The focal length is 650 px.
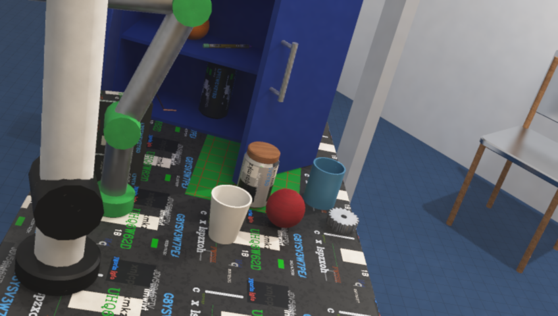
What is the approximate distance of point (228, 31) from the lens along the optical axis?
1482mm

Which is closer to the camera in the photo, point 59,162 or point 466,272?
point 59,162

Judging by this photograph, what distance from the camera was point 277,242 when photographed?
113.4 cm

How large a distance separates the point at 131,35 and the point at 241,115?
0.327m

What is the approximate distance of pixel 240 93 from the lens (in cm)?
154.4

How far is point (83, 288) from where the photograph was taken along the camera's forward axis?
2.981 ft

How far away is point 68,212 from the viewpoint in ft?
2.751

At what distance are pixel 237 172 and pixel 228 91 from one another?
0.907ft

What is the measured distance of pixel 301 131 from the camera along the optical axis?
1.328 meters

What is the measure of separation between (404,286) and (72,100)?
1.975m

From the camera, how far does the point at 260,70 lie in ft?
3.818

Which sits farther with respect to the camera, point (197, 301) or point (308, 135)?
point (308, 135)

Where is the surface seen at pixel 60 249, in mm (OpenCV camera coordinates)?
(-298, 125, 882)

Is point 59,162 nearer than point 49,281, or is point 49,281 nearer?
point 59,162

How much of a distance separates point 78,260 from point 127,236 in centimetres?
14.2

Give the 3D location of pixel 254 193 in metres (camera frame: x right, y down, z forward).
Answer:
(-0.045, 0.065, 1.189)

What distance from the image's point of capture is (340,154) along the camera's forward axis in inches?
110.83
